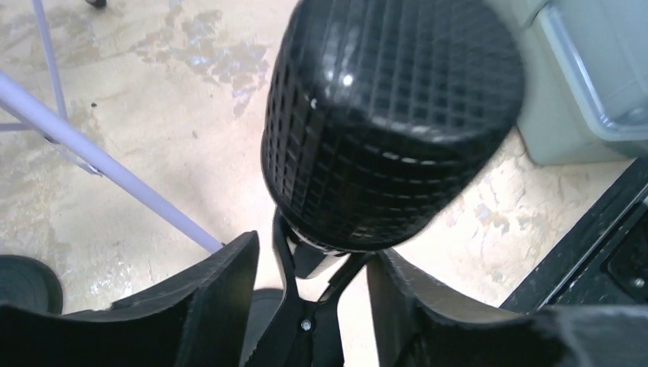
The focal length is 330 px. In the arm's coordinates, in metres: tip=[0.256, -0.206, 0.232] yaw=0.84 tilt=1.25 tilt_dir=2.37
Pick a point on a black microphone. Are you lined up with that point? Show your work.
Black microphone: at (396, 93)
Going straight down, the gripper lands at: (311, 239)
Gap right in the picture ≈ 0.007 m
Gap up in the picture ≈ 0.002 m
Picture right, in the arm's axes = (cos(yaw), sin(yaw)) = (cos(0.84), sin(0.84)) = (0.667, 0.745)
Picture up, in the arm's axes = (-sin(yaw), cos(yaw)) = (-0.745, 0.667)
Move = gap right × picture right + gap up × picture up = 0.007 × (0.667, 0.745) + 0.002 × (-0.745, 0.667) = (0.003, 0.007) m
Target = tip + move = (0.256, -0.206) + (0.003, 0.007) = (0.259, -0.199) m
Length of the move = √(0.003² + 0.007²) = 0.008 m
Lined up (within 0.02 m)? 0.008 < 0.02, so yes
